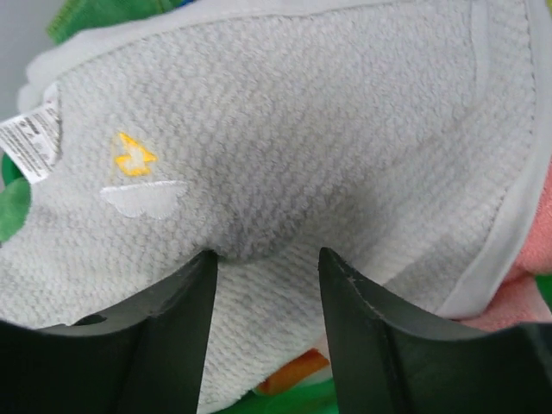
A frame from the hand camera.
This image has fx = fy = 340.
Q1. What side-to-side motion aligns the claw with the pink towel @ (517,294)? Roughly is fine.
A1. Just about 4 in right.

